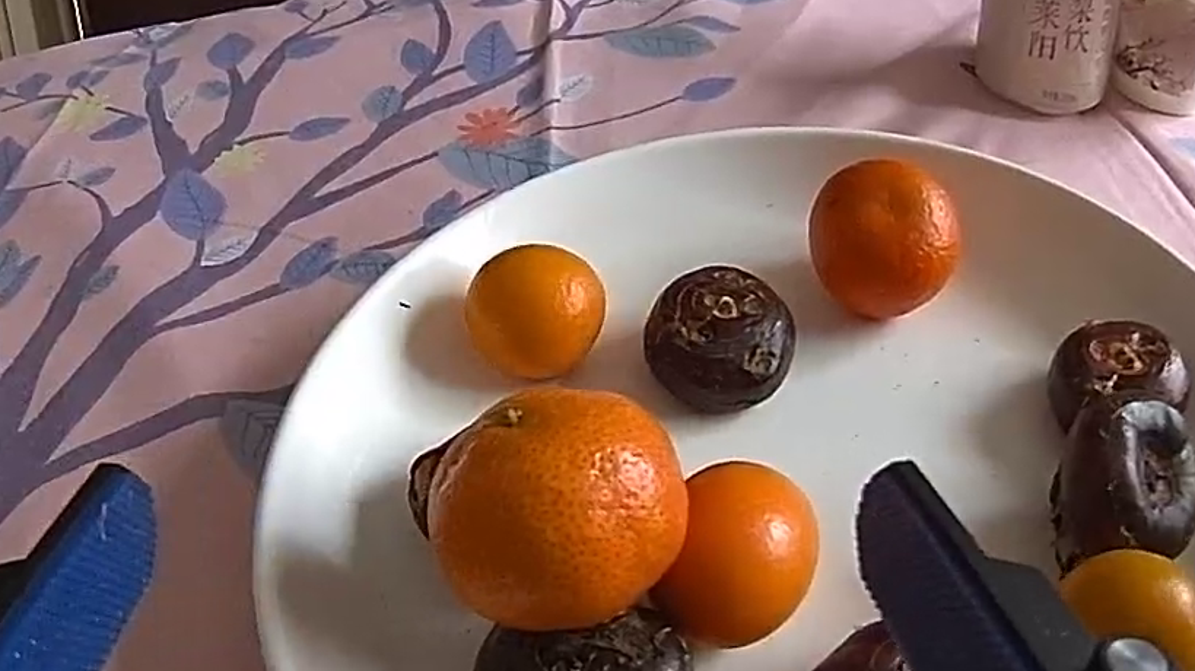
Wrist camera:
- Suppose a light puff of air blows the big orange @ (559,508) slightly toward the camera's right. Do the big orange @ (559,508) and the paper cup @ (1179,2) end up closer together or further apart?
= closer together
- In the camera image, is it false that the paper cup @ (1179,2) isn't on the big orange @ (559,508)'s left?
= no
